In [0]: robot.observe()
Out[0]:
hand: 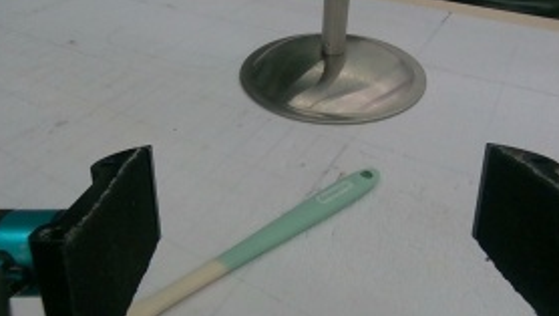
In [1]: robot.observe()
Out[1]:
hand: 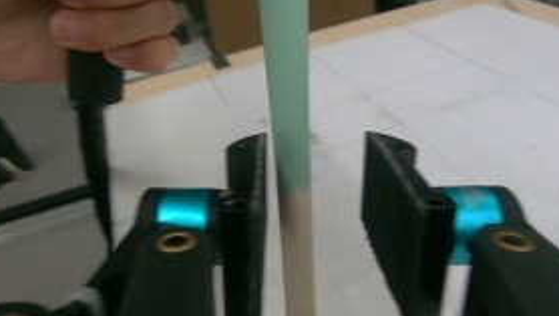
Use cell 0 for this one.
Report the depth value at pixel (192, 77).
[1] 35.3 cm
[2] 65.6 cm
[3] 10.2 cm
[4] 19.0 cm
1
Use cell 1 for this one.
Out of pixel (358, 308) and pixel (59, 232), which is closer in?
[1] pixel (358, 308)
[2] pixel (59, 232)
1
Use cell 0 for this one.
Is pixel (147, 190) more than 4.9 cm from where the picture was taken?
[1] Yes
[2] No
1
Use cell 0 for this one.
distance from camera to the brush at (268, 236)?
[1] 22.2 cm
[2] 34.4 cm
1
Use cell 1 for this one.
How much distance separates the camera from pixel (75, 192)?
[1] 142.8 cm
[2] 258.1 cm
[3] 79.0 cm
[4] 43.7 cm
1
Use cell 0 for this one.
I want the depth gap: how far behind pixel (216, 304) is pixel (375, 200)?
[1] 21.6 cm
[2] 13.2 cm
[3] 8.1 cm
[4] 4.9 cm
4
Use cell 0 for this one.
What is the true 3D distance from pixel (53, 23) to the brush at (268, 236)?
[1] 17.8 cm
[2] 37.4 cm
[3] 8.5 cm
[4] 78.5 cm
2
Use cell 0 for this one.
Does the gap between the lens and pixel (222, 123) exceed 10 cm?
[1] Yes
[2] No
1
